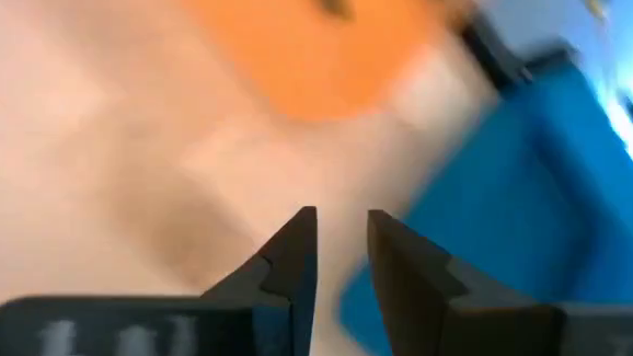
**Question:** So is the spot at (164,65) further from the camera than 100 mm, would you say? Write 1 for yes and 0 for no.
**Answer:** 1

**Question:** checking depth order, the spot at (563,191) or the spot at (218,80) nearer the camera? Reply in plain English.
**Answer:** That would be the spot at (218,80).

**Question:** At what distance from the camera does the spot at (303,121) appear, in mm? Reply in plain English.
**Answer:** The depth is 236 mm.

